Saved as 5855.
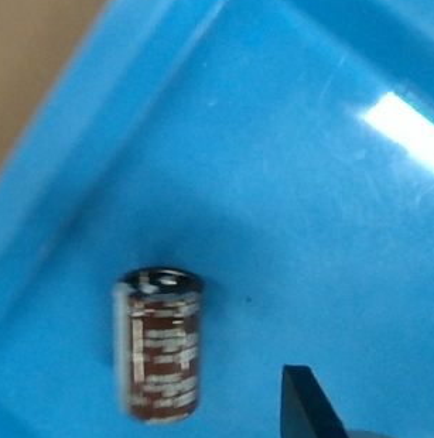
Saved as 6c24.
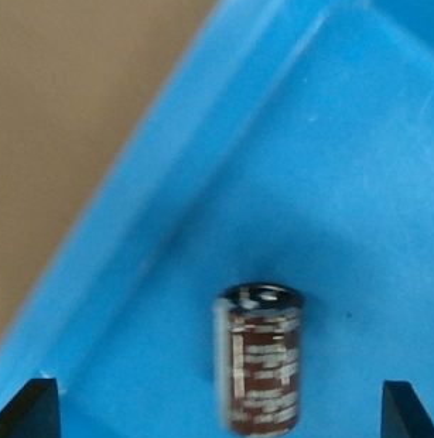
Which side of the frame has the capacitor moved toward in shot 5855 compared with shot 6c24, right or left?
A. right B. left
B
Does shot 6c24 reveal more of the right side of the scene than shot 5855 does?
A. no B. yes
A
